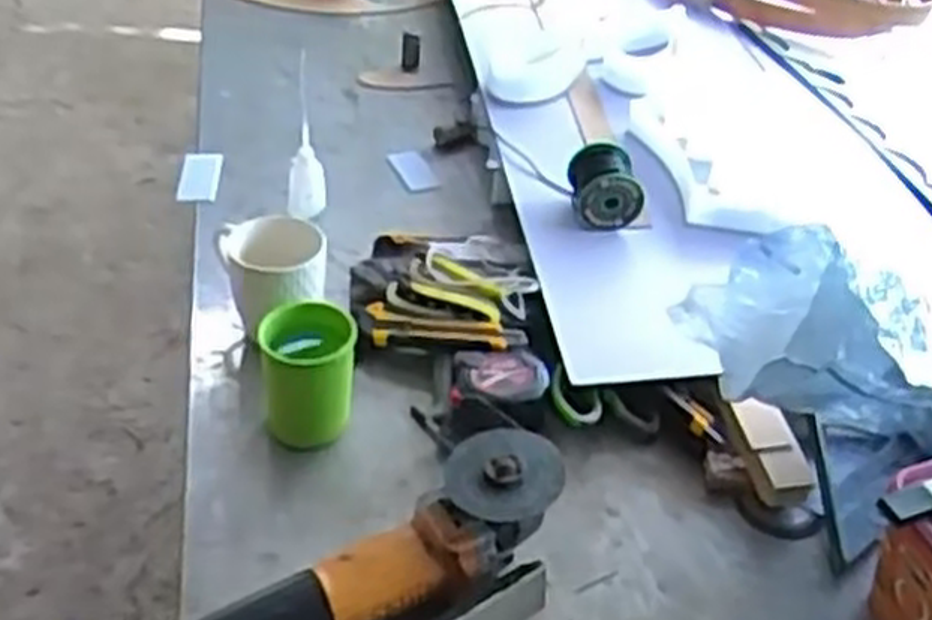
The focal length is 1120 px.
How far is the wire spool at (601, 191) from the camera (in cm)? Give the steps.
Opposite edges: (605, 142), (605, 231)
True size ≈ 9.3 cm
Size in pixels = 231 − 142 = 89 px
Depth = focal length × true size ÷ size in pixels = 1120 × 9.3 ÷ 89 = 117.0 cm
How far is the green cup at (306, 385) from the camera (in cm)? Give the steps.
Opposite edges: (307, 299), (307, 450)
True size ≈ 12.5 cm
Size in pixels = 450 − 299 = 151 px
Depth = focal length × true size ÷ size in pixels = 1120 × 12.5 ÷ 151 = 92.7 cm
